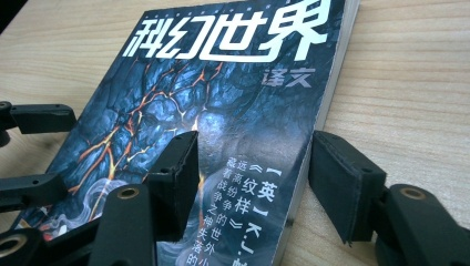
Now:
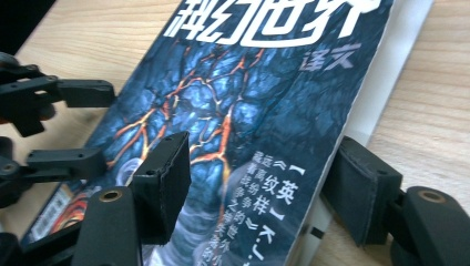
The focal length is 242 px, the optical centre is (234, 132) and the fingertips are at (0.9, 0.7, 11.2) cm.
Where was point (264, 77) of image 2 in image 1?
[226, 88]
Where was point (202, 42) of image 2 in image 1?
[161, 59]
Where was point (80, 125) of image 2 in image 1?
[38, 153]
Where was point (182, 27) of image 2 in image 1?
[140, 46]
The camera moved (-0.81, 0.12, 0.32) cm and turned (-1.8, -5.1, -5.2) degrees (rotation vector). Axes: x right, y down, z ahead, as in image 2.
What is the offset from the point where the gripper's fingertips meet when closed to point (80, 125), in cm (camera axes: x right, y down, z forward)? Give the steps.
Same point in image 1: (38, 153)
Lens distortion: small
Without the rotation = (38, 153) rotated by (1.8, 5.1, 5.2) degrees = (71, 129)
Shift in x = 71 - 80 = -9 px, too small to triangulate
Depth: about 22.6 cm
Right of the camera: about -14.6 cm
Down from the camera: about -0.7 cm
From the fingertips = (right, down, depth) - fingertips = (-14.6, -0.7, 22.6) - (0.9, 0.7, 11.2) = (-15.5, -1.4, 11.4) cm
Would the fingertips close on that exact spot? no
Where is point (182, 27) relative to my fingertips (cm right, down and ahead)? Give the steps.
Same point in image 1: (140, 46)
Lens distortion: small, but the parallax is too slight for a reliable depth
Depth: about 19.6 cm
Right of the camera = (x - centre x) * depth / focal length = (182 - 234) * 19.6 / 242 = -4.2 cm
Down from the camera = (y - centre y) * depth / focal length = (27 - 132) * 19.6 / 242 = -8.5 cm
From the fingertips = (right, down, depth) - fingertips = (-4.2, -8.5, 19.6) - (0.9, 0.7, 11.2) = (-5.1, -9.2, 8.4) cm
Would the fingertips close on that exact spot? no
